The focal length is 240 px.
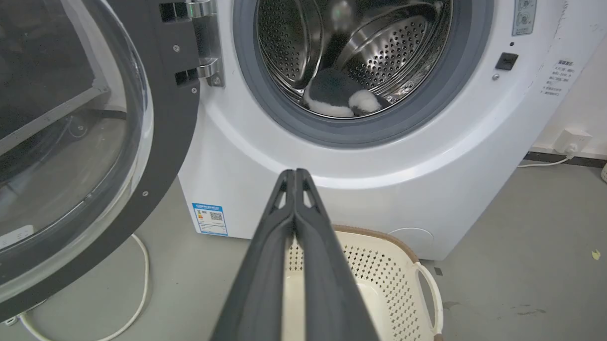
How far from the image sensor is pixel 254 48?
1.123ft

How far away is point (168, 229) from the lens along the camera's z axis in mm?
644

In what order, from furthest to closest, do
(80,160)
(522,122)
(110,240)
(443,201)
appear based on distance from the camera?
1. (443,201)
2. (522,122)
3. (110,240)
4. (80,160)

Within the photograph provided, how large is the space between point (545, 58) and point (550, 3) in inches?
2.60

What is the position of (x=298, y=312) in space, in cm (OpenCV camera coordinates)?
(-1.2, 29.5, 50.6)

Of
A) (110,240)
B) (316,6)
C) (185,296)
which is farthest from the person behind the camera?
(316,6)

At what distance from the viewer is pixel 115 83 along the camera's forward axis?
22.6 cm

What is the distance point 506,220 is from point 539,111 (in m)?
0.554

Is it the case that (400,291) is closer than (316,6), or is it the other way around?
(400,291)

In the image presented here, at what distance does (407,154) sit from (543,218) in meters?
0.700

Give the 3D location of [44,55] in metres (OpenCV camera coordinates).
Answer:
(-0.226, -0.100, 0.191)

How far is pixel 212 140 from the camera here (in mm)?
423

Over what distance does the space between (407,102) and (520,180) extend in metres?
0.811

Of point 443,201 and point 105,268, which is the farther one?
point 105,268

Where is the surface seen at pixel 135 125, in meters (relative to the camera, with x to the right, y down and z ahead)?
(-0.166, -0.045, 0.232)

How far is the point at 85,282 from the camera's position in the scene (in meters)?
0.521

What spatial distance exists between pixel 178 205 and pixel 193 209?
0.624ft

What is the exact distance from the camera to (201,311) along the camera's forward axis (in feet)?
1.644

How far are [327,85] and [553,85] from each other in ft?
1.263

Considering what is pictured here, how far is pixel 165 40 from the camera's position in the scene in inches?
10.40

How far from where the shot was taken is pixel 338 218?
0.521m

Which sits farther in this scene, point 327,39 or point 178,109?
point 327,39

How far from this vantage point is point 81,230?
0.215m
